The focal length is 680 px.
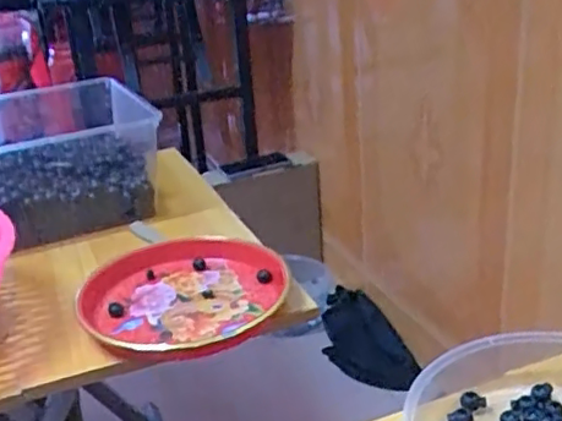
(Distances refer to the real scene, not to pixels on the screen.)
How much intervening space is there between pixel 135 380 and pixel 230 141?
1286 mm

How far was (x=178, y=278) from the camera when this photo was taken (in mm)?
771

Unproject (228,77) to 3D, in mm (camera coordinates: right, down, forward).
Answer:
(-189, -476, 2426)

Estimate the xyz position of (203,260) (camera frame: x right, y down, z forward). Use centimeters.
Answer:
(-9.1, 5.8, 79.4)

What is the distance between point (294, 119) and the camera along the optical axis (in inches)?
72.59

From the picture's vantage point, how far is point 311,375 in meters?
1.413

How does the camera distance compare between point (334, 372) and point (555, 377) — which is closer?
point (555, 377)

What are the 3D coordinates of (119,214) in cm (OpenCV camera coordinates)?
(-22.1, 0.6, 92.1)

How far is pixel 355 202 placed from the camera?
1692 millimetres

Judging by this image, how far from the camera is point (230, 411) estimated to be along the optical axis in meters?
1.316

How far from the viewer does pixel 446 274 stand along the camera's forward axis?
57.15 inches

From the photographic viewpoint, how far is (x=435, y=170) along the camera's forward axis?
4.292ft

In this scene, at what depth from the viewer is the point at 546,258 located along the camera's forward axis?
3.352 ft

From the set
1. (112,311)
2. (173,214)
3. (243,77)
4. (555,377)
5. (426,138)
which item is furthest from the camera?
(243,77)

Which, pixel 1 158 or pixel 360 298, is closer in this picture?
pixel 1 158

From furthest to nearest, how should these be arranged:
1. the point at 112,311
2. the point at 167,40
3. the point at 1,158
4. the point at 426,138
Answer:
the point at 167,40 → the point at 426,138 → the point at 1,158 → the point at 112,311

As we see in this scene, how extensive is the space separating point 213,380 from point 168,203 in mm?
464

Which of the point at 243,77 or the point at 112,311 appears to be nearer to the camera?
the point at 112,311

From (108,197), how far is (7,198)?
0.410 feet

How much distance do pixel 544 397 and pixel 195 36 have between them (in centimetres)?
178.1

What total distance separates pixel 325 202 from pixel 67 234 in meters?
0.862

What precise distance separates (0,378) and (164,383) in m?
0.637

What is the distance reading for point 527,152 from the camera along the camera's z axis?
3.177ft
